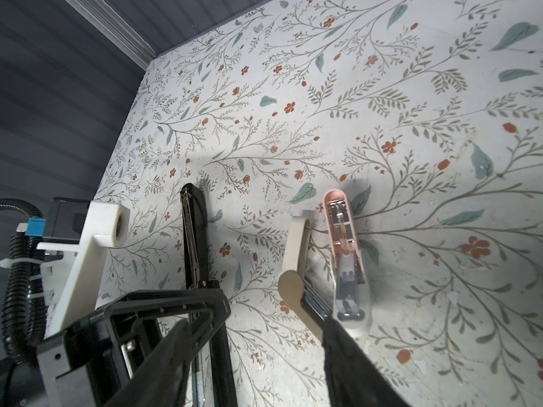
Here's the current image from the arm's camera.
Compute the depth difference, the surface at (210,198) minus the surface at (511,109). In mm, please. Answer: 142mm
Quick one: depth of the surface at (513,394) (mm)? Answer: 156mm
Between the tan stapler at (291,288) and the pink stapler at (342,231), what's the distance (mm)? Answer: 65mm
Range to the pink stapler at (342,231) (mm)? Answer: 210mm
